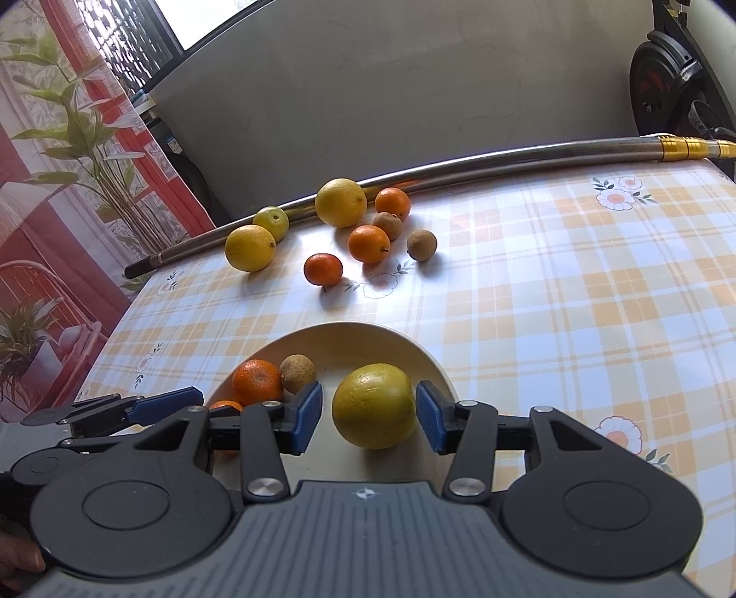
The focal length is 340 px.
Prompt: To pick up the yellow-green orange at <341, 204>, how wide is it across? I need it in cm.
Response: ~5.7 centimeters

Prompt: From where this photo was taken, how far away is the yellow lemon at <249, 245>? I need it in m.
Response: ~0.369 meters

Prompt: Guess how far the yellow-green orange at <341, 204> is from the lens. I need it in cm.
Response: ~35.4 centimeters

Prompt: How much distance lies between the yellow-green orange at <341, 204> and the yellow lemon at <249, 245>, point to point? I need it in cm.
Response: ~11.4 centimeters

